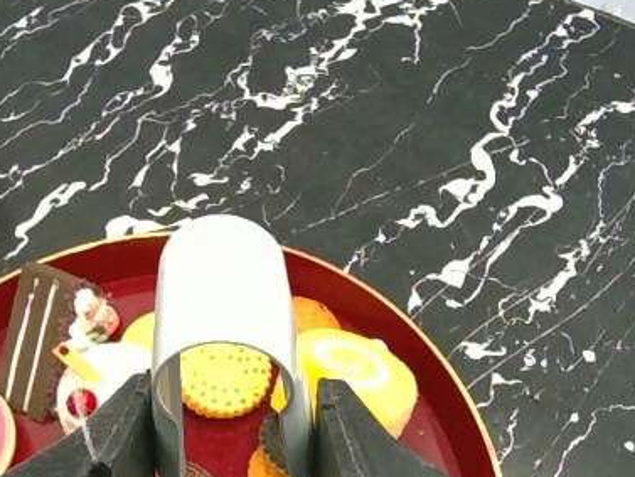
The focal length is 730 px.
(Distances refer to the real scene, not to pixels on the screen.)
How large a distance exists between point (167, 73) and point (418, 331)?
0.269m

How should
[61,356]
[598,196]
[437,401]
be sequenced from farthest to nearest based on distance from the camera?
[598,196]
[437,401]
[61,356]

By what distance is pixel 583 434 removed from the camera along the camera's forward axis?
1.121 feet

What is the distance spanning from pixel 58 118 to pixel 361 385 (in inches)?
11.62

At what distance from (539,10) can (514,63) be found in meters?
0.062

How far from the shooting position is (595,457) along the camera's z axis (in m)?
0.335

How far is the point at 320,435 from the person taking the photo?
12.3 cm

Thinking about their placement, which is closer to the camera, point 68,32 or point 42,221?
point 42,221

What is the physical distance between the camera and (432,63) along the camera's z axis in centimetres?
50.8

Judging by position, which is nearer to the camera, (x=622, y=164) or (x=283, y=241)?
(x=283, y=241)

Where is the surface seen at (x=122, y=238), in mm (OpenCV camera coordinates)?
(-103, 0, 380)

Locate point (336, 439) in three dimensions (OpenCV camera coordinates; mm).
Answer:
(3, 30, 107)

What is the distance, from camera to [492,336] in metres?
0.375

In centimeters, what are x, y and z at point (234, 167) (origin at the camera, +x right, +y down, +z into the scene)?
(-5.1, -4.2, 45.0)

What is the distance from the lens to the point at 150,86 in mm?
497

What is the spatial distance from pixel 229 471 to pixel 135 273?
0.408ft

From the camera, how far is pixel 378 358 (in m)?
0.317

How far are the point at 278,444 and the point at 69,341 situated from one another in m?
0.113

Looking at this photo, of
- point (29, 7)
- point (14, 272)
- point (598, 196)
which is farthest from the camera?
point (29, 7)

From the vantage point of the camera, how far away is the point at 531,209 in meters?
0.427

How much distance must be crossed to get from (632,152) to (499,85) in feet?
0.309

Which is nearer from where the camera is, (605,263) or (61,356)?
(61,356)

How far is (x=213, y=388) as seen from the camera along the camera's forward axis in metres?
0.335
